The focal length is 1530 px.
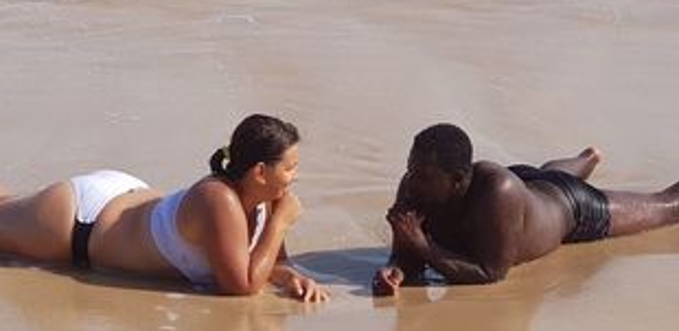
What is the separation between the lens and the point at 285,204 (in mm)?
4522

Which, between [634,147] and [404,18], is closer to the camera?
[634,147]

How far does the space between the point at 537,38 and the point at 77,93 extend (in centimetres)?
251

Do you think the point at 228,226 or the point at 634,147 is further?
the point at 634,147

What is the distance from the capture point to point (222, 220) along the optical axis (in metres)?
4.36

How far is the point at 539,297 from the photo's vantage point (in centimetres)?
443

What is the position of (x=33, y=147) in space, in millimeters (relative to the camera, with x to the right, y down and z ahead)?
(-1168, -67, 5863)

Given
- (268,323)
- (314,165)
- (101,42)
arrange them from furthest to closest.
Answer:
(101,42) > (314,165) > (268,323)

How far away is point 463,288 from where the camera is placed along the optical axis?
4511 mm

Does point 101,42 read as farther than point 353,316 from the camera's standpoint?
Yes

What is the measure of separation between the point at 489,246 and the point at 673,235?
86cm

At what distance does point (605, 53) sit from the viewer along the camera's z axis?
24.9ft

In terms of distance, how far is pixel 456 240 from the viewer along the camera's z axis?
465cm

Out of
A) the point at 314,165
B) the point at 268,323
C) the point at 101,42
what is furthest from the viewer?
the point at 101,42

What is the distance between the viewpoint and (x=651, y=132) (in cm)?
622

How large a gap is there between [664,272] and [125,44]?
377cm

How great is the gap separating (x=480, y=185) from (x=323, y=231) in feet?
2.14

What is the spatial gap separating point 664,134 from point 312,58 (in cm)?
191

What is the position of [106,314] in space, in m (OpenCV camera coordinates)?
(-0.63, 0.40, 4.14)

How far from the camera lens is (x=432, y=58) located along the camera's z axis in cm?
747

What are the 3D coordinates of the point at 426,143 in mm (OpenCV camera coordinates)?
(256, -65, 4521)

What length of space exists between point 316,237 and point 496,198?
0.67m

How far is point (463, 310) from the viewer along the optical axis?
4.28 m
